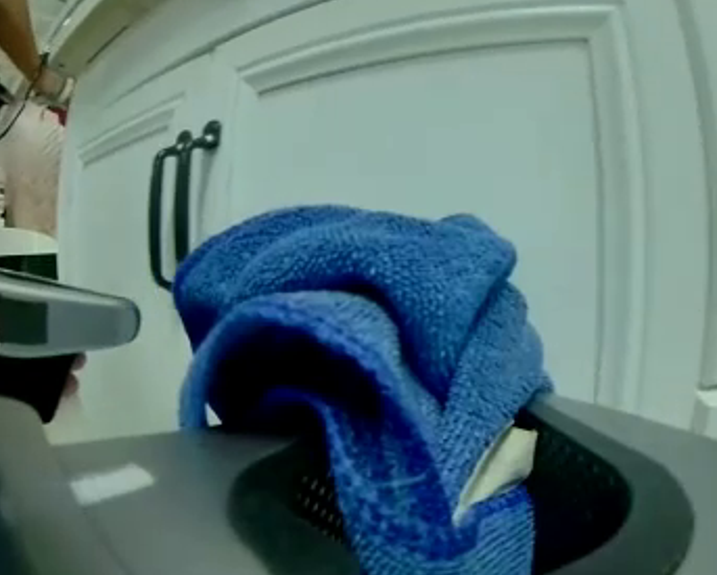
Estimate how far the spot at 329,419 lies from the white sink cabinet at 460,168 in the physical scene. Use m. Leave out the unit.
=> 0.116
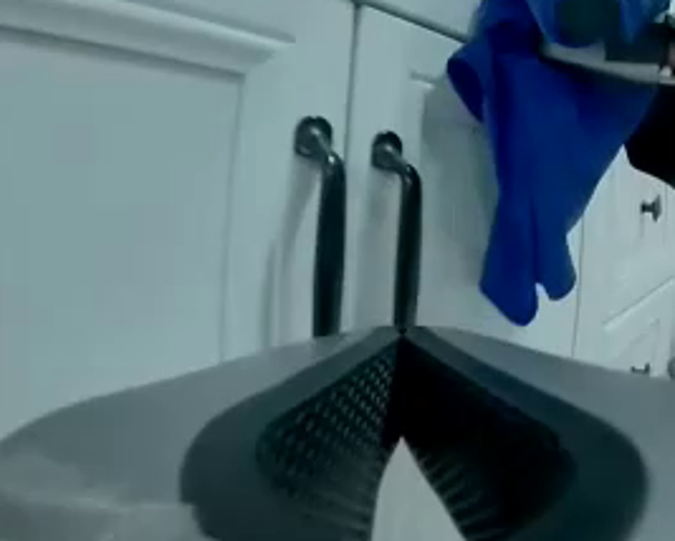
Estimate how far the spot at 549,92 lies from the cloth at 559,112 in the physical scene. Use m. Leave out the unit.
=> 0.012
